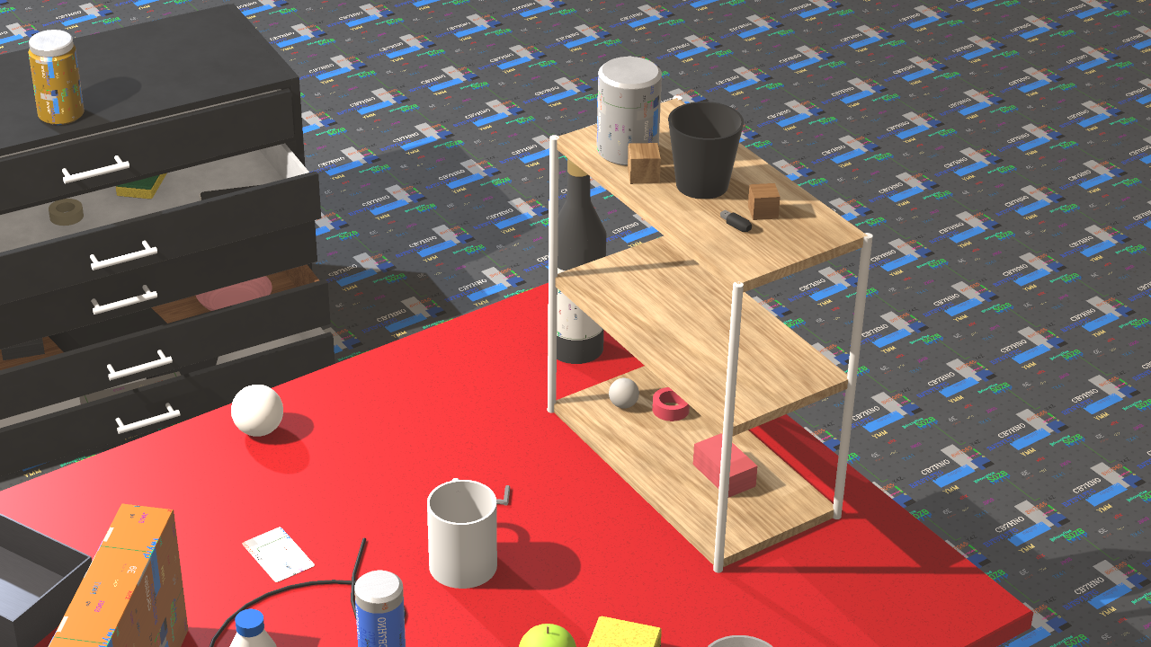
Tell me the distance from the camera to the card at [278, 554]. Report lengths in meters. Answer: 2.62 meters
How far into the scene is point [717, 478], counting from the camera in meters? Answer: 2.70 meters
checking depth order, point [939, 49] or point [846, 236] nearer the camera? Answer: point [846, 236]
Is the plug at [736, 221] more distant from the camera than 2 meters? (yes/no) Answer: yes
What's the camera depth reading for point [361, 548] in meters? Answer: 2.62 meters
Hey, which is nearer the camera, point [478, 516] or point [930, 102]? Answer: point [478, 516]
What distance separates point [777, 465] from the camera in meters? Answer: 2.75 meters
Measure point [361, 548] to the card at [278, 554], straight line. Report lengths in meters. Answer: 0.10 meters
